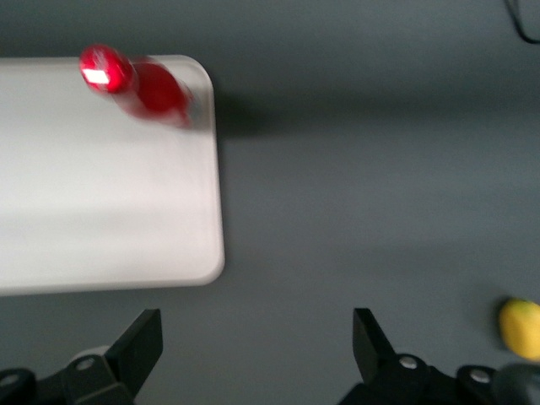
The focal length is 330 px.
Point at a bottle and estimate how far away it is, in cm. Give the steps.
Location: (141, 86)
Opposite edges: (129, 113), (144, 57)
Size in pixels = sqrt((144 - 129)**2 + (113 - 57)**2) = 58 px
True size ~ 4.5 cm
Depth = focal length * true size / size in pixels = 330 * 4.5 / 58 = 25.6 cm
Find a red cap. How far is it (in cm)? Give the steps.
Location: (107, 71)
Opposite edges: (96, 89), (115, 51)
Size in pixels = sqrt((115 - 96)**2 + (89 - 51)**2) = 42 px
True size ~ 2.8 cm
Depth = focal length * true size / size in pixels = 330 * 2.8 / 42 = 22.0 cm
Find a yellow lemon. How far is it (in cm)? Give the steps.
Location: (520, 314)
Opposite edges: (519, 299), (519, 355)
Size in pixels = 355 - 299 = 56 px
True size ~ 7.3 cm
Depth = focal length * true size / size in pixels = 330 * 7.3 / 56 = 43.0 cm
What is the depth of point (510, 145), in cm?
40.2
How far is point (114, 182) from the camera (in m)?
0.38
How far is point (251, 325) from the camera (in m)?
0.42
